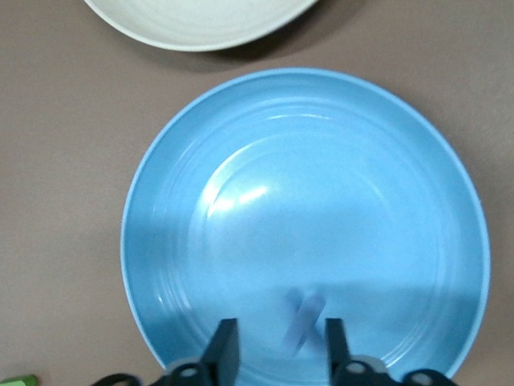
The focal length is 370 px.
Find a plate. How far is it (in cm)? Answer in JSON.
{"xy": [304, 190], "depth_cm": 21.8}
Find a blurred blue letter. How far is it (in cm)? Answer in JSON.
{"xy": [304, 318], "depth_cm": 21.8}
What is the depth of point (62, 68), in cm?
25.5
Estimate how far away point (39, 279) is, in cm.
26.9
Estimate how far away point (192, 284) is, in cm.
23.1
